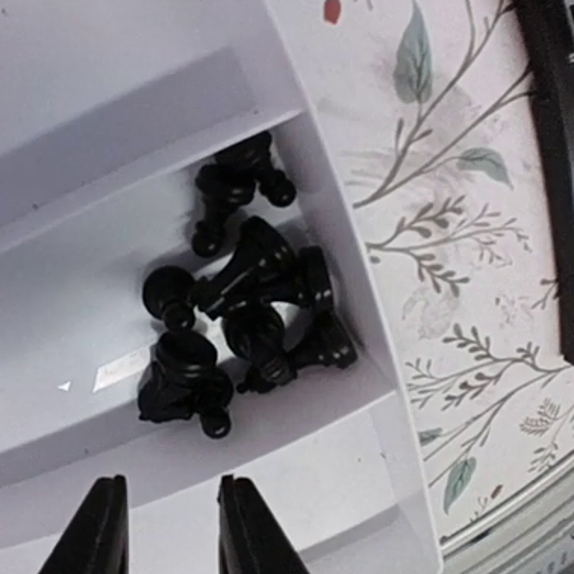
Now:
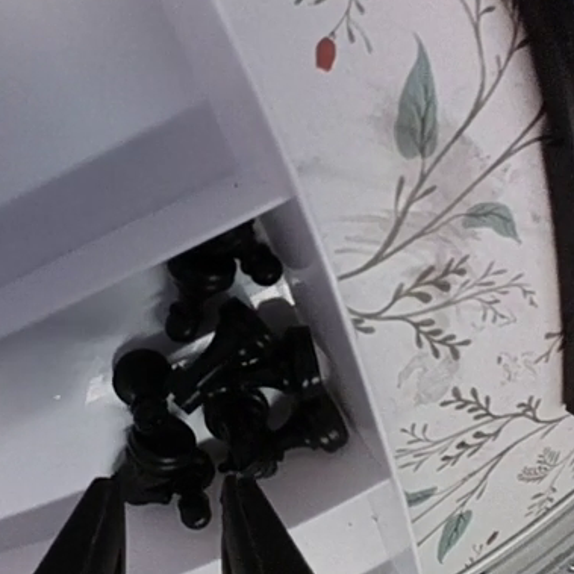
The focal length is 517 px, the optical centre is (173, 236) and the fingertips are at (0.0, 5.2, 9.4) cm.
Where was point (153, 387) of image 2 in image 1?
[180, 292]
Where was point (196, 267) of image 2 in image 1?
[221, 179]
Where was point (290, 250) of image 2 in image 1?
[303, 174]
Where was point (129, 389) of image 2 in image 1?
[157, 299]
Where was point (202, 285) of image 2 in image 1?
[225, 197]
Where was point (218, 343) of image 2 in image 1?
[239, 255]
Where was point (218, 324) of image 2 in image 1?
[239, 241]
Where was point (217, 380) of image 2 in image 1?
[238, 292]
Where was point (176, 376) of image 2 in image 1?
[201, 285]
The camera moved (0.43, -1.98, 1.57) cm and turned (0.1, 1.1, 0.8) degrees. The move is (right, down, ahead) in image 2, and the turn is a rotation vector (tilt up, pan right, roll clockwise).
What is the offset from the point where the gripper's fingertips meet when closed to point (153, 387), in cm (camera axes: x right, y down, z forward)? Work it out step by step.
Same point in image 1: (180, 292)
Lens distortion: small
With the camera's turn undone = (180, 292) rotated by (-0.1, -1.1, -0.8) degrees = (171, 293)
Disparity in y = 293 - 387 = -94 px
Pixels from centre = 293 - 236 = 57 px
Depth = (focal length * move down - pixels from centre * move ahead) / disparity = (517 * (-1.98) - 57 * 1.57) / (-94) = (-1023.66 - 89.49) / (-94) = -1113.15 / (-94) = 11.8 cm
Right of the camera = (x - centre x) * depth / focal length = (153 - 173) * 11.8 / 517 = -0.5 cm
Down from the camera = (y - centre y) * depth / focal length = (387 - 236) * 11.8 / 517 = 3.4 cm
Offset = (right, down, depth) - fingertips = (-0.5, 3.4, 11.8) - (0.0, 5.2, 9.4) = (-0.5, -1.8, 2.4) cm
Is that point where the fingertips would close? no
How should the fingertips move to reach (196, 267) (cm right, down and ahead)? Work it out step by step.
Same point in image 1: (221, 179)
Lens distortion: small
With the camera's turn undone = (221, 179) rotated by (-0.1, -1.1, -0.8) degrees = (210, 179)
Disparity in y = 179 - 267 = -88 px
Pixels from centre = 179 - 236 = -57 px
Depth = (focal length * move down - pixels from centre * move ahead) / disparity = (517 * (-1.98) - (-57) * 1.57) / (-88) = (-1023.66 - (-89.49)) / (-88) = -934.17 / (-88) = 10.6 cm
Right of the camera = (x - centre x) * depth / focal length = (196 - 173) * 10.6 / 517 = 0.5 cm
Down from the camera = (y - centre y) * depth / focal length = (267 - 236) * 10.6 / 517 = 0.6 cm
Offset = (right, down, depth) - fingertips = (0.5, 0.6, 10.6) - (0.0, 5.2, 9.4) = (0.5, -4.6, 1.2) cm
Is that point where the fingertips would close? no
